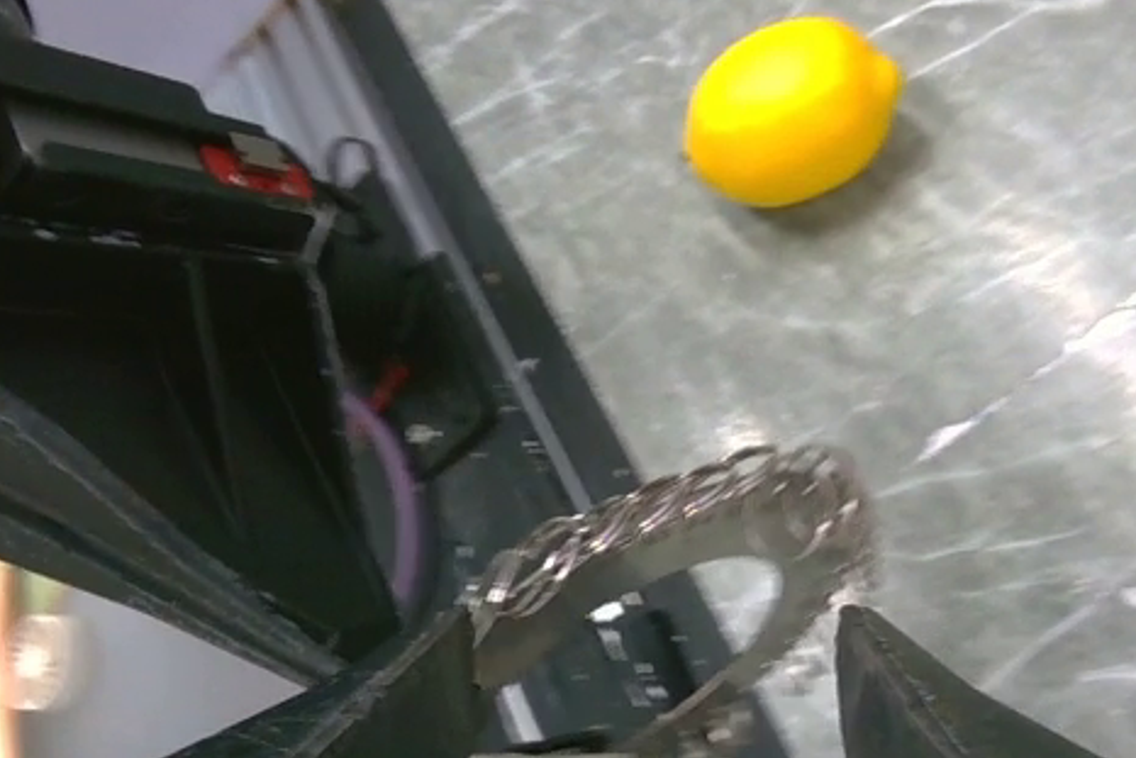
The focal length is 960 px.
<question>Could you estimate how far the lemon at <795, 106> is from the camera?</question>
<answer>about 35.8 centimeters</answer>
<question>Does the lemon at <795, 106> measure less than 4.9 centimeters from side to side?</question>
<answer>no</answer>
